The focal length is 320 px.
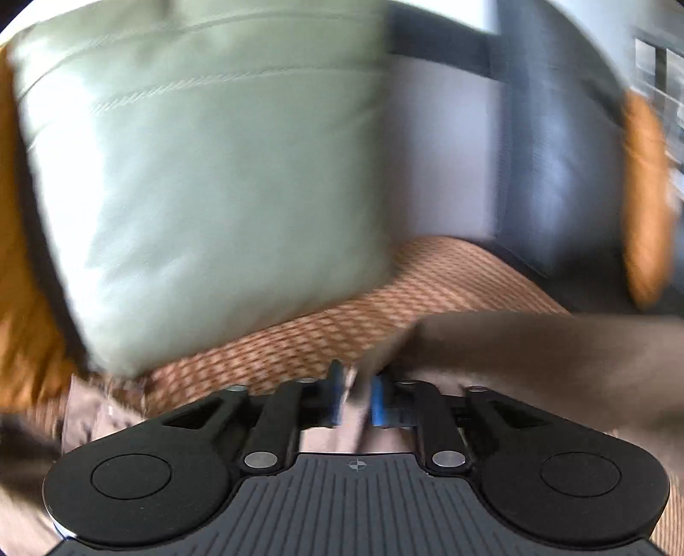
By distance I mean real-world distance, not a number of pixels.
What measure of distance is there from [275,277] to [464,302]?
0.705 ft

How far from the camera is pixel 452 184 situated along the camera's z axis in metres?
0.516

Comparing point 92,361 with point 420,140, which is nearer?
point 92,361

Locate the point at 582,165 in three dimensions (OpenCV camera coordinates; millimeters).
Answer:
(386, -211, 395)

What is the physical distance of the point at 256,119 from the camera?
0.232 m

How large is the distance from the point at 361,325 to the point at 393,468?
275 millimetres

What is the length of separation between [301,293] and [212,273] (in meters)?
0.096

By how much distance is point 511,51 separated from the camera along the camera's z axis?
0.397 metres

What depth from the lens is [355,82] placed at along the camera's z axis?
260mm

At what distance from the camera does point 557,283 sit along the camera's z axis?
0.476 m

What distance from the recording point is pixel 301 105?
0.246 metres

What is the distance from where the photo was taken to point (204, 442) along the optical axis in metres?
0.063

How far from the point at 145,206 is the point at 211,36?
6.13 inches

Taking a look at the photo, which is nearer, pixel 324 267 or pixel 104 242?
pixel 104 242

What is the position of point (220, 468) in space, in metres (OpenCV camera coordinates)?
(-0.027, 0.037, 0.055)

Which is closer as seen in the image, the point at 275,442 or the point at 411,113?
the point at 275,442

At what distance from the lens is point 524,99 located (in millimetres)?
417

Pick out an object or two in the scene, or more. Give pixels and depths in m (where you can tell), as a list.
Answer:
- brown garment (534,355)
- woven mat (342,312): 0.351 m
